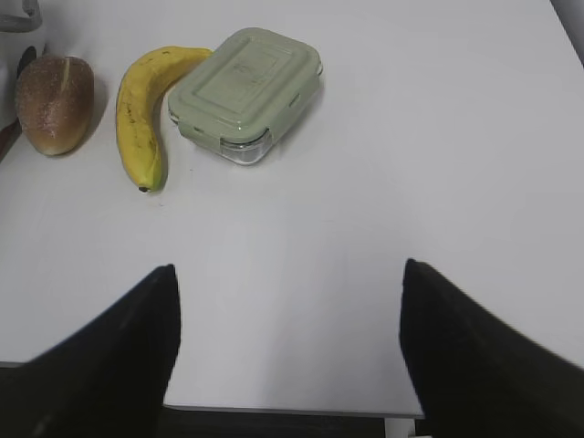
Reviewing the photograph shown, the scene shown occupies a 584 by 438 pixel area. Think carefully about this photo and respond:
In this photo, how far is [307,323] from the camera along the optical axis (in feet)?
1.122

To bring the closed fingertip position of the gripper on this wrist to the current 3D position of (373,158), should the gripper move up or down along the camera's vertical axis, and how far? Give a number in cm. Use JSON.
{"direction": "up", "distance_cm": 6.8}

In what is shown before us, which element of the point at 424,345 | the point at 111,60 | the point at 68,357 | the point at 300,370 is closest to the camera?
the point at 68,357

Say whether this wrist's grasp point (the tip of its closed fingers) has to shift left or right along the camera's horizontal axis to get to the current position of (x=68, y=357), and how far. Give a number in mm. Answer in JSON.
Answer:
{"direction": "left", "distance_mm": 37}

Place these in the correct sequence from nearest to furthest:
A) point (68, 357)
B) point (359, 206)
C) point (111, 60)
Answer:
1. point (68, 357)
2. point (359, 206)
3. point (111, 60)

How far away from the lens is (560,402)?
0.204 feet

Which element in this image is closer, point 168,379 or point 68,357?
point 68,357

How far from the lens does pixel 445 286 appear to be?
0.104 m

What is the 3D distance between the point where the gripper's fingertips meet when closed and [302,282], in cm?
24.3

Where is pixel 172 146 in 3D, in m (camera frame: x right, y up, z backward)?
(-0.121, 0.056, -0.447)

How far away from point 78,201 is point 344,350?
0.894ft

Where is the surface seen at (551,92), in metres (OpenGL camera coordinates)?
(0.267, 0.114, -0.468)

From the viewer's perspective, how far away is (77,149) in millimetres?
449

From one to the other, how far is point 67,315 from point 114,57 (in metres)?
0.311

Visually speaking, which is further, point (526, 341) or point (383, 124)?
point (383, 124)

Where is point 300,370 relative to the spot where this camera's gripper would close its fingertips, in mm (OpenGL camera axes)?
(6, -95, -202)

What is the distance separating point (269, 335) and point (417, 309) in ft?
0.814

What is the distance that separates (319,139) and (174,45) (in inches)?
8.98

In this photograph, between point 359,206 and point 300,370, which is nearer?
point 300,370

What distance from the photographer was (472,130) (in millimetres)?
443

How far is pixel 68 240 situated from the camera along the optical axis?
391 mm

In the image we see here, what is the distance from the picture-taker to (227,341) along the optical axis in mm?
337

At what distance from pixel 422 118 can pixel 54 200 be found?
14.26 inches

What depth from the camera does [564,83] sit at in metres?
0.475

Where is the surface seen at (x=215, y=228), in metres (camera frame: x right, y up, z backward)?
(-0.069, -0.023, -0.392)

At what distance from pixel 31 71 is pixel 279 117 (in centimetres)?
23.8

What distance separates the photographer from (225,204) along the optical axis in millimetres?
406
